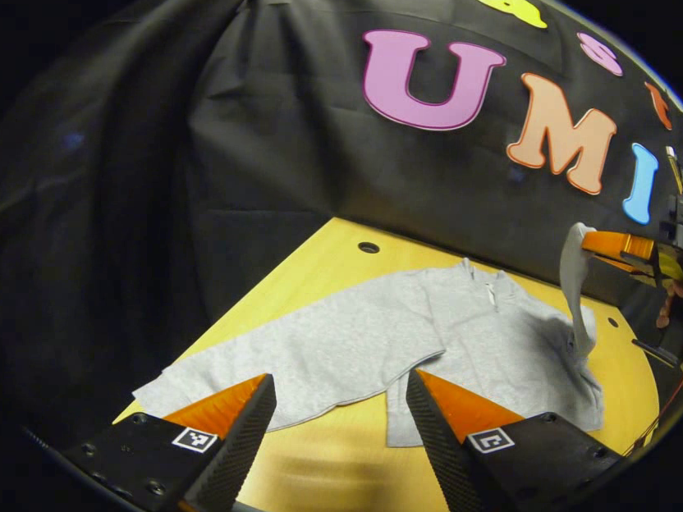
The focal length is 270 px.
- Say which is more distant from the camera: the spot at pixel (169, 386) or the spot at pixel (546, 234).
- the spot at pixel (546, 234)
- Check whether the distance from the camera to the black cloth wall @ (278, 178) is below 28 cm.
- no
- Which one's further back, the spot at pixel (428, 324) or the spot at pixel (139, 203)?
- the spot at pixel (139, 203)
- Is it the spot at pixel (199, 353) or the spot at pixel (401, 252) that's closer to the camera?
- the spot at pixel (199, 353)
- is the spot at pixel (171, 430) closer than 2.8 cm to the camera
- no
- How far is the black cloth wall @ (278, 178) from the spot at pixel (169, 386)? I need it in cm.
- 58.7 cm
